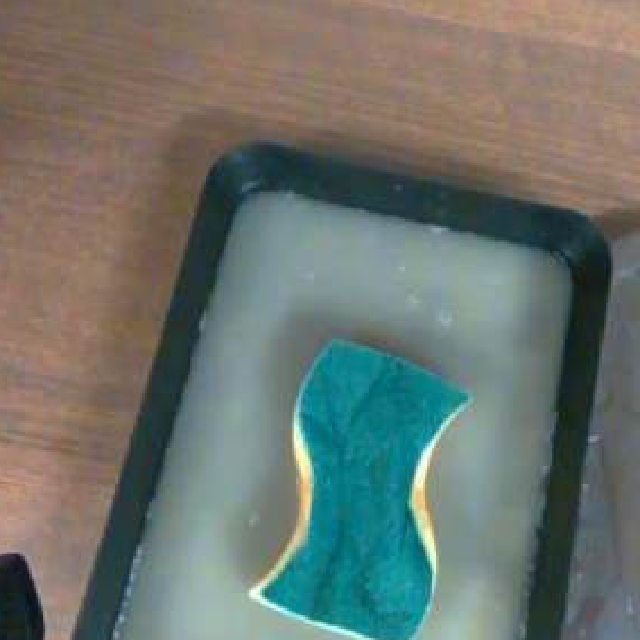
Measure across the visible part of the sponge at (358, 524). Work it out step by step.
Physical span ≈ 11.1 cm
Edges: (337, 629), (394, 356)
Span in the image = √((394 - 337)² + (629 - 356)²) = 279 px
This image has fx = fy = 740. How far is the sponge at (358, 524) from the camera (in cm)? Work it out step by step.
Distance from the camera = focal length · physical span / span in the image = 740 · 11.1 / 279 = 29.4 cm
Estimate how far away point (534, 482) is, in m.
0.344
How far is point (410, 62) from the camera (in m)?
0.405
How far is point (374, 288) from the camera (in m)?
0.362
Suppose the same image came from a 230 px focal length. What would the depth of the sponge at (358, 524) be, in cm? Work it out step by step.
Distance from the camera = focal length · physical span / span in the image = 230 · 11.1 / 279 = 9.2 cm
